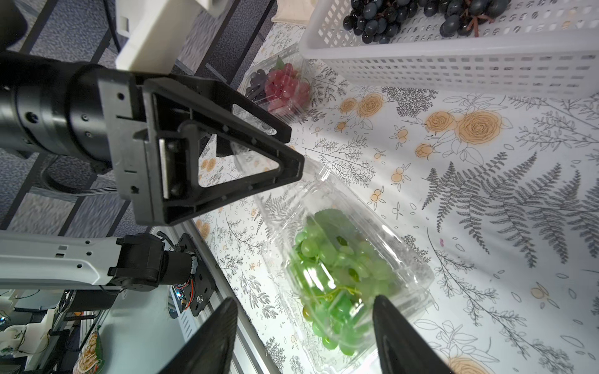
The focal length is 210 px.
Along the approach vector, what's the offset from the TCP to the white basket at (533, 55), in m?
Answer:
0.109m along the approach axis.
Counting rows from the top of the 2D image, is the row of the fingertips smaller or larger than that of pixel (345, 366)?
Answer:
The row number is smaller for the fingertips.
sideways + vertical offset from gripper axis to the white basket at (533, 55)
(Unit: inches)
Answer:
The gripper should go 6.3in right and 4.0in up.
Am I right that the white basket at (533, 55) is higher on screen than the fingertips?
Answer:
Yes.
